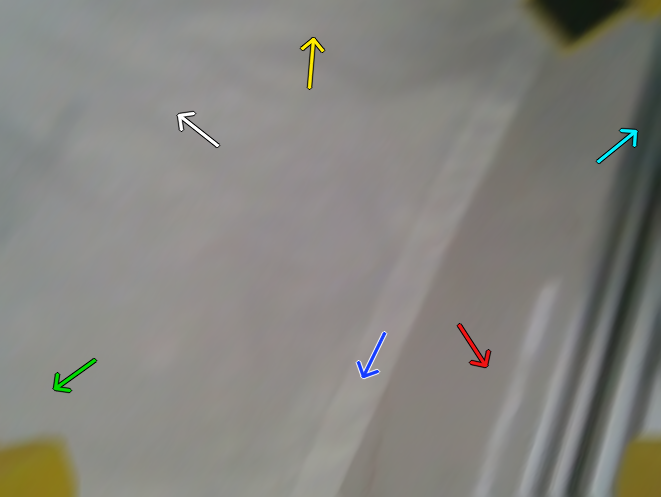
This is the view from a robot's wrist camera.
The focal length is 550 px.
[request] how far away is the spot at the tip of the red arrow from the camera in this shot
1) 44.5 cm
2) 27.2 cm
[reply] 2
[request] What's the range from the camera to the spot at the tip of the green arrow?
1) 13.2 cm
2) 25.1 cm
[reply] 2
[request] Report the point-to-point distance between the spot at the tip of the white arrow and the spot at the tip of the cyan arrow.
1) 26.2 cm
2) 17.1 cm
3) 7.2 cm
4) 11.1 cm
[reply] 1
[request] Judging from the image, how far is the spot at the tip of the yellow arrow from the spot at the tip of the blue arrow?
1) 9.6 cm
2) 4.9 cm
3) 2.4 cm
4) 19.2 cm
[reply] 4
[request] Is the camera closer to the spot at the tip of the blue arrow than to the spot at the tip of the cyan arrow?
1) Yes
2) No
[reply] 1
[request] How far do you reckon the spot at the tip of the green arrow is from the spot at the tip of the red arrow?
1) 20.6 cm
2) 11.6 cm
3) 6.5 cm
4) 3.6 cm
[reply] 1
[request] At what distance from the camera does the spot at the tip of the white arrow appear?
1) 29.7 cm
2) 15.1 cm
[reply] 1
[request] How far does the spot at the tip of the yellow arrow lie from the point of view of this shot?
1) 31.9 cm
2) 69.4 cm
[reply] 1
